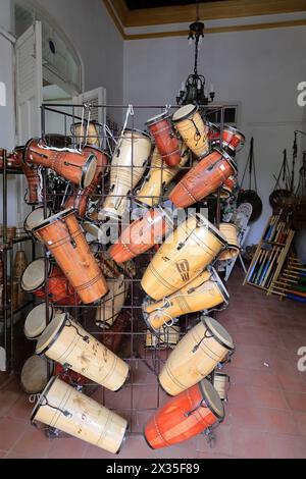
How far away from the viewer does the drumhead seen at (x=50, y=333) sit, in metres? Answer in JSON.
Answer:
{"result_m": 2.05}
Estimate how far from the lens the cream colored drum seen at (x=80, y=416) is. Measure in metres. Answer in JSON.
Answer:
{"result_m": 2.04}
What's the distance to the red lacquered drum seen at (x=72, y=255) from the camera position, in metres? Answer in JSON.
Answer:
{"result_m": 2.04}
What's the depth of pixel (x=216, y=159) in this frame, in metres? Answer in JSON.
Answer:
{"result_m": 2.00}
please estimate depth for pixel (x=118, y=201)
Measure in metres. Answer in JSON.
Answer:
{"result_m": 2.18}
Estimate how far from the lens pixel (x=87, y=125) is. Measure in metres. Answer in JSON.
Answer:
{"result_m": 2.29}
